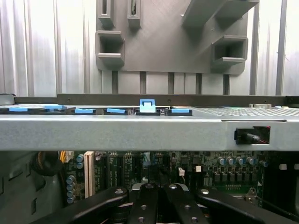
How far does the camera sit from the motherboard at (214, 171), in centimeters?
It's 25.3 centimeters away.
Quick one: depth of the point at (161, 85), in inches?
It's 10.4 inches away.
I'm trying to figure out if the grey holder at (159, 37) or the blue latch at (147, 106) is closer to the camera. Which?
It looks like the blue latch is nearer.
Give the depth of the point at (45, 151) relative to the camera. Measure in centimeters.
Its depth is about 19.6 centimeters.
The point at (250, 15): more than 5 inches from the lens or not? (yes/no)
yes
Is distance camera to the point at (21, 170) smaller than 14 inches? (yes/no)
yes
